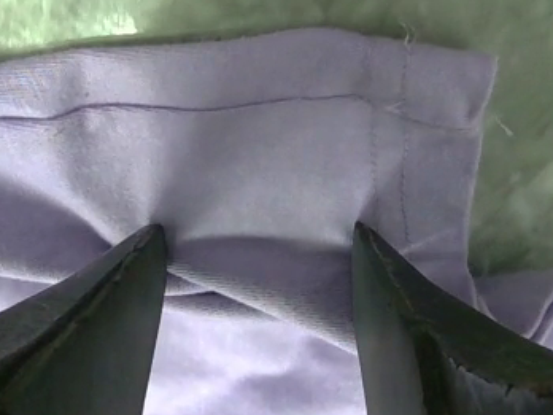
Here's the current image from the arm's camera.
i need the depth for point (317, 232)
146 mm

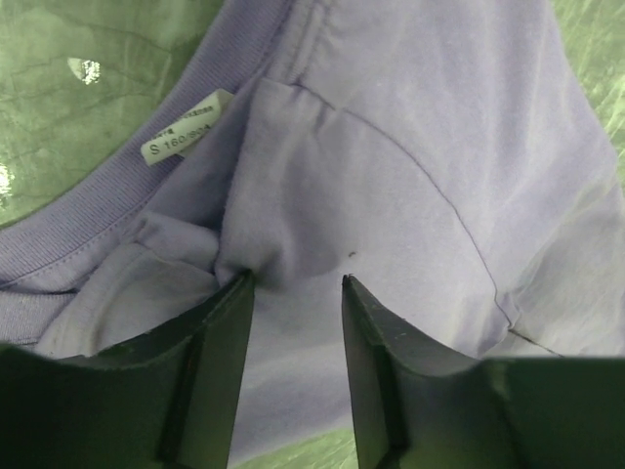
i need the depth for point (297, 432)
216 mm

